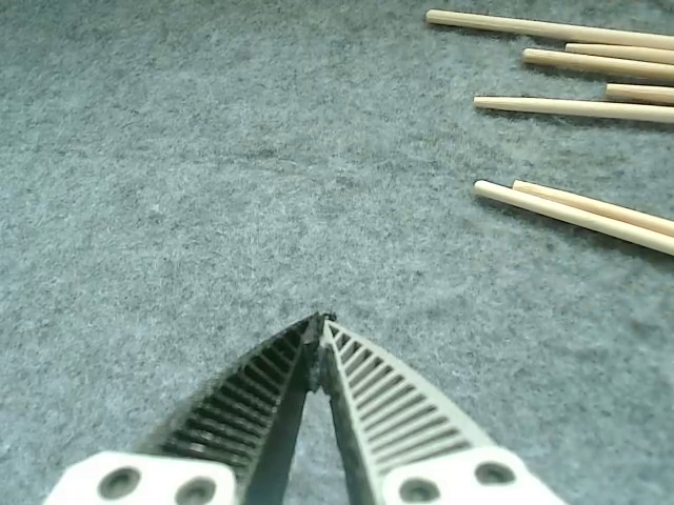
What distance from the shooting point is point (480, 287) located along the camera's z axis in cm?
17.0

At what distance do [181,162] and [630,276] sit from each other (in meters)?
0.195

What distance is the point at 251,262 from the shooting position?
0.198 meters

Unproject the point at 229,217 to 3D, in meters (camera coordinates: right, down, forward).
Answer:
(-0.048, -0.016, 0.210)

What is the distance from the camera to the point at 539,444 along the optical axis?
145mm

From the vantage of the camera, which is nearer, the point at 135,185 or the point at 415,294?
the point at 415,294

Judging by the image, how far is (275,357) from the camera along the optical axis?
0.366 feet

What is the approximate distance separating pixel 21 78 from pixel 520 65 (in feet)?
0.956

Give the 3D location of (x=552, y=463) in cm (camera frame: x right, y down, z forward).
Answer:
(6.4, 6.3, 14.2)

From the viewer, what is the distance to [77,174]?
0.245m

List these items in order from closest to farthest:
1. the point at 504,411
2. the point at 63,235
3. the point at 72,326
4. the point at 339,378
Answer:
1. the point at 339,378
2. the point at 504,411
3. the point at 72,326
4. the point at 63,235

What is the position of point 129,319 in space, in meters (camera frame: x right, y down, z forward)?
(-0.087, 0.028, 0.200)

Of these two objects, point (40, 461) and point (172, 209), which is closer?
point (40, 461)

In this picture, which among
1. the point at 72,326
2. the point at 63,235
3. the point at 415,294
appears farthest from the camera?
the point at 63,235

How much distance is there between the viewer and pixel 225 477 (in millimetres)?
72

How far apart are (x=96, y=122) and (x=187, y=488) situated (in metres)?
0.241

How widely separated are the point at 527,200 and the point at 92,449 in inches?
7.36

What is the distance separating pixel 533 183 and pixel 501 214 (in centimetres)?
1.8

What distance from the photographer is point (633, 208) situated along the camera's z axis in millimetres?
169

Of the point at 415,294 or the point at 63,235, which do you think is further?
the point at 63,235

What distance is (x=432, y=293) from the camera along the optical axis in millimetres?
173

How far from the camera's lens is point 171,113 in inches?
9.75

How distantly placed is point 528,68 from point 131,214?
7.49 inches
